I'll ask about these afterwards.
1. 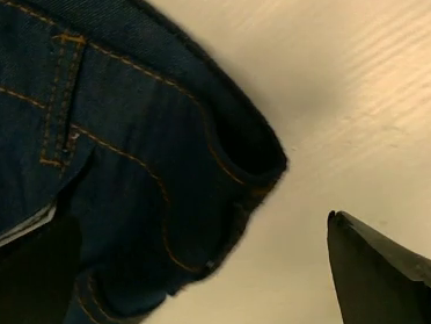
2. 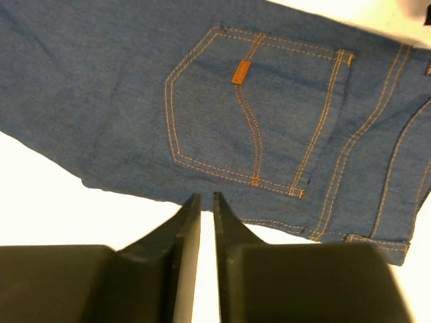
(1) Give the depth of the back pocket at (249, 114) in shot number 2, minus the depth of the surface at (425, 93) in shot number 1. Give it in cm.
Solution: 5.7cm
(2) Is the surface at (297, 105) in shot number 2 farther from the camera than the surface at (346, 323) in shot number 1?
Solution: yes
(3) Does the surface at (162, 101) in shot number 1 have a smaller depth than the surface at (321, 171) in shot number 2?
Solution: yes
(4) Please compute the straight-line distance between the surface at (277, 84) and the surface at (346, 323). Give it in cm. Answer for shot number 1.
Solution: 9.8cm
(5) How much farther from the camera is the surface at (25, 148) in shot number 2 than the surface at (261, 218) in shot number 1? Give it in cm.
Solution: 7.7cm
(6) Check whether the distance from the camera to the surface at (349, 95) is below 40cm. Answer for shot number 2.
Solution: yes
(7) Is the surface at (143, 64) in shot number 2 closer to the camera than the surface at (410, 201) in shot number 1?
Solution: no
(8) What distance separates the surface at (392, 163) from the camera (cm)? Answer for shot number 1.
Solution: 19.9cm
